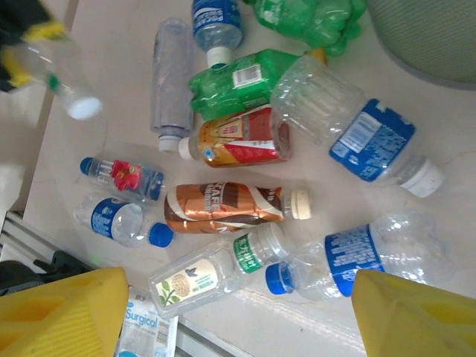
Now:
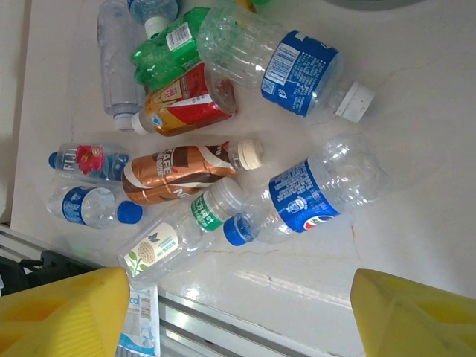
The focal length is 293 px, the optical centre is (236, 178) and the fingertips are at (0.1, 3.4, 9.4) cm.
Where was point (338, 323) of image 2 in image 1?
out of view
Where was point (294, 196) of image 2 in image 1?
[352, 265]
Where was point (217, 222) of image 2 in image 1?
[258, 267]
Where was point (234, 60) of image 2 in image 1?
[309, 117]
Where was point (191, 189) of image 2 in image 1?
[235, 228]
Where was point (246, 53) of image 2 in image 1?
[324, 113]
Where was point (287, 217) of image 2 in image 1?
[341, 283]
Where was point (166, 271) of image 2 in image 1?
[197, 306]
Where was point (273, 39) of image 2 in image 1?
[353, 105]
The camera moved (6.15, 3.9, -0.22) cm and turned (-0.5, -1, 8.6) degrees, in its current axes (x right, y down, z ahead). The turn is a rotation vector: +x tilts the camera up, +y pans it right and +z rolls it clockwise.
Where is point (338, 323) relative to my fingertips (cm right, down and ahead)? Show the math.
Same point in image 1: out of view, so can't triangulate
Depth ~ 27.0 cm
Right of the camera ~ 9.5 cm
Down from the camera ~ 13.5 cm
From the fingertips = (right, down, depth) - fingertips = (9.5, 13.5, 27.0) - (0.1, 3.4, 9.4) = (9.4, 10.1, 17.6) cm
If I closed now, would that point be between the fingertips? no
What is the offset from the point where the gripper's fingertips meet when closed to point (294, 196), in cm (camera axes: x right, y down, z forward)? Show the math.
Same point in image 1: (352, 265)
Lens distortion: small
Corrected for the turn = (352, 265) rotated by (0.5, 1, -8.6) degrees = (369, 244)
Disparity in x = 369 - 294 = 75 px
Pixels from centre = 369 - 236 = 133 px
Depth = (focal length * move right - pixels from centre * move ahead) / disparity = (293 * 6.15 - 133 * (-0.22)) / 75 = (1801.95 - (-29.26)) / 75 = 1831.21 / 75 = 24.4 cm
Right of the camera = (x - centre x) * depth / focal length = (294 - 236) * 24.4 / 293 = 4.8 cm
Down from the camera = (y - centre y) * depth / focal length = (196 - 178) * 24.4 / 293 = 1.5 cm
From the fingertips = (right, down, depth) - fingertips = (4.8, 1.5, 24.4) - (0.1, 3.4, 9.4) = (4.7, -1.9, 15.0) cm
If I closed now, would that point be between the fingertips? no
